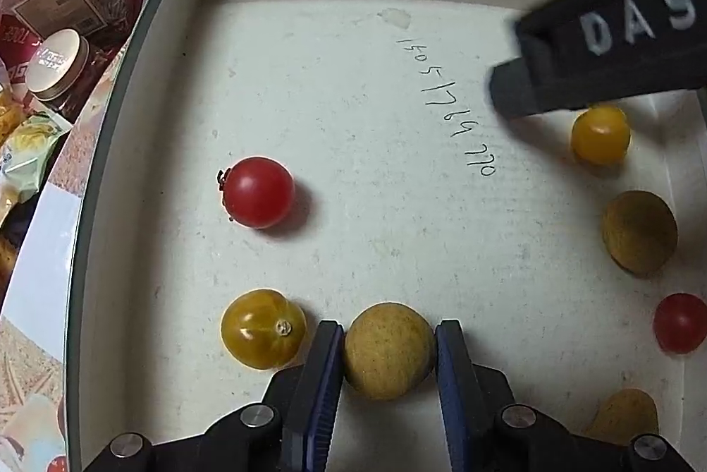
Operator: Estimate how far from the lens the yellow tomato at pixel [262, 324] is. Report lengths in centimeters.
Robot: ~11 cm
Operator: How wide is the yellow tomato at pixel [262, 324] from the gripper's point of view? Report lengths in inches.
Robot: ~1 in
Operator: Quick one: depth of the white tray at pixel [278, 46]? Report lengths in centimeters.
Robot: ~16 cm
